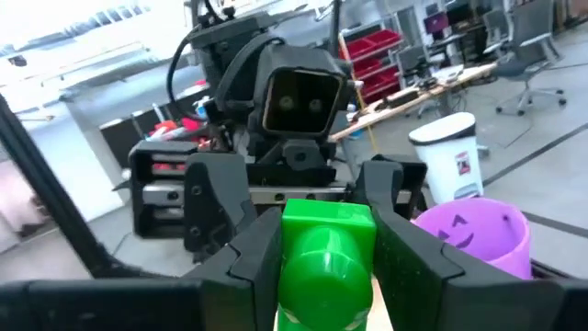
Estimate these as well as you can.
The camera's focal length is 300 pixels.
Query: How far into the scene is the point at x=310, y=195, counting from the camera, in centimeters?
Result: 19.2 centimeters
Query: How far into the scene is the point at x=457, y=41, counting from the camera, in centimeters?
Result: 490.6 centimeters
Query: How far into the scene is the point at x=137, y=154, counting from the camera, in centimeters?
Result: 16.2 centimeters
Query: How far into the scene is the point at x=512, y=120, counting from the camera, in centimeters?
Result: 335.6 centimeters
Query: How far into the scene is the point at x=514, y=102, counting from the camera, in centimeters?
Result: 376.3 centimeters
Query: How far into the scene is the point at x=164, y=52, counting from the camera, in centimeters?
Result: 441.4 centimeters
